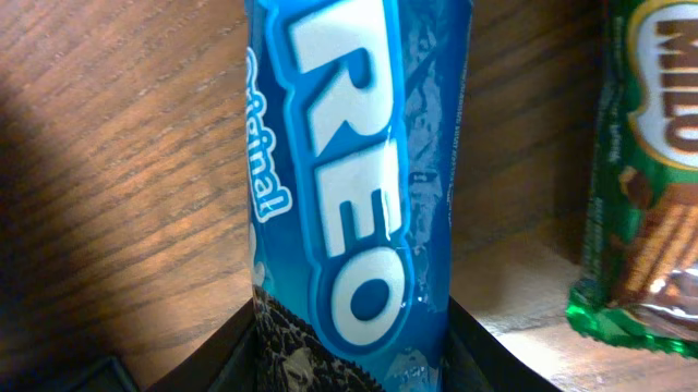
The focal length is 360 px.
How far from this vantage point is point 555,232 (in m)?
0.089

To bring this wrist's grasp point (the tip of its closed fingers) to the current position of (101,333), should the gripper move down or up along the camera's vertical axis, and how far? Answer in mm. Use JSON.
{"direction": "down", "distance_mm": 18}

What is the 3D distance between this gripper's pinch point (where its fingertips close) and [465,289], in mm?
34

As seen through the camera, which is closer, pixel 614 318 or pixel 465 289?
pixel 614 318

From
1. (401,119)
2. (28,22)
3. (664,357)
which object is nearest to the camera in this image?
(401,119)

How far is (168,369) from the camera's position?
0.419ft

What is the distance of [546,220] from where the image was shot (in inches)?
3.49

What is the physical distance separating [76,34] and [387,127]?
0.110m

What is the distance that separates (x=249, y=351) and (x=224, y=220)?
48 mm

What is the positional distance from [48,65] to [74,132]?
22 millimetres

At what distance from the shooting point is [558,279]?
0.091 meters

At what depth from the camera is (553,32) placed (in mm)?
80

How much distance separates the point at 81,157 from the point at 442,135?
0.120 m

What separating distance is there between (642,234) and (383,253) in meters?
0.046

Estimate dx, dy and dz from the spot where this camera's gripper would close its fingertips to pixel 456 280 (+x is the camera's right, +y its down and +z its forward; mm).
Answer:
(31, -11, 2)

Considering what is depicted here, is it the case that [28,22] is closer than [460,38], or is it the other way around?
[460,38]

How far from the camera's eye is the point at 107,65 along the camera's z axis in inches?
4.30

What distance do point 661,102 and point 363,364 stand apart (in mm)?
67

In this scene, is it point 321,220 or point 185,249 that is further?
point 185,249

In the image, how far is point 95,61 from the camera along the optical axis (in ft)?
0.360

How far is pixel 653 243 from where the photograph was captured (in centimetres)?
6.2

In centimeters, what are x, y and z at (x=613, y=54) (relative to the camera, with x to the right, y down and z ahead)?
(4.9, -2.5, 6.4)

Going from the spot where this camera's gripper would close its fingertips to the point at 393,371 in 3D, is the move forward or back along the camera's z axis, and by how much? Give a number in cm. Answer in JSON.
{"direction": "back", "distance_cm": 2.7}

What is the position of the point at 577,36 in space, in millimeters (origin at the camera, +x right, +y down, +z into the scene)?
(53, -36, 80)

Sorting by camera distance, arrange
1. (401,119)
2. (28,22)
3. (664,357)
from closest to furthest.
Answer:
(401,119), (664,357), (28,22)

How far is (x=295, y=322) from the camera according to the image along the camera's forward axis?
2.64 inches

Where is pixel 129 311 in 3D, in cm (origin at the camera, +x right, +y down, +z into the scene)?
(-7.8, 4.2, 12.7)
